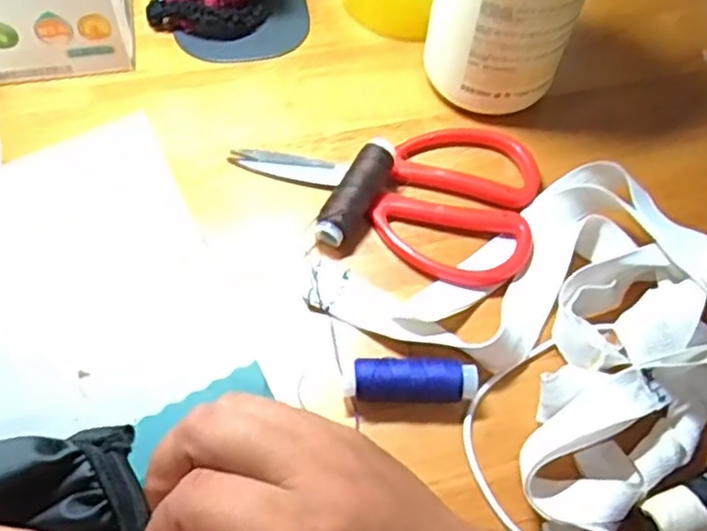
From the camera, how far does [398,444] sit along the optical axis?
317 mm

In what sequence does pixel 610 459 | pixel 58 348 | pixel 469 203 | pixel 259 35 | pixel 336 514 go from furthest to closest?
pixel 259 35 → pixel 469 203 → pixel 610 459 → pixel 58 348 → pixel 336 514

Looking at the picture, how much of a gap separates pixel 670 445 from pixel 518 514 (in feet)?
0.237

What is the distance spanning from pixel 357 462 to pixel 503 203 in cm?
19.0

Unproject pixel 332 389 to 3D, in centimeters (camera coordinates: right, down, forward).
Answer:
(-1.0, 5.7, 32.7)

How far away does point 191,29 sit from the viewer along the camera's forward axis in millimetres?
423

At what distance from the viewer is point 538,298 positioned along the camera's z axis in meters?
0.353

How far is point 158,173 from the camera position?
287 mm

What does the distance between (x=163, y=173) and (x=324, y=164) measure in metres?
0.116

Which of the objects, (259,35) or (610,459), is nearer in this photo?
(610,459)

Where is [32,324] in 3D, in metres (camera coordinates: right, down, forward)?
(-0.125, 0.023, 0.273)

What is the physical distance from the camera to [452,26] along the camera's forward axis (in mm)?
373

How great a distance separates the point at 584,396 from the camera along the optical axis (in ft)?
1.033

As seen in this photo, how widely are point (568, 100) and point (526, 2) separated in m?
0.098

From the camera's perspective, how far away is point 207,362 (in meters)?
0.298

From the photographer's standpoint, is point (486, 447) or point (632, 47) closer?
point (486, 447)

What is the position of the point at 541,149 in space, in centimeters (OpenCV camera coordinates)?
(10.6, -6.6, 40.9)

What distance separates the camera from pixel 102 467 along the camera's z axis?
0.247 metres

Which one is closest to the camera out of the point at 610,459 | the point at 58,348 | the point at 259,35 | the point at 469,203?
the point at 58,348

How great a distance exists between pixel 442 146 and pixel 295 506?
0.240m

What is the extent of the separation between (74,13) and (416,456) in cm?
28.5

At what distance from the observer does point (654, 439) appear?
1.034 ft

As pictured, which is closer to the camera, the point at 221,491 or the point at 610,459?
the point at 221,491
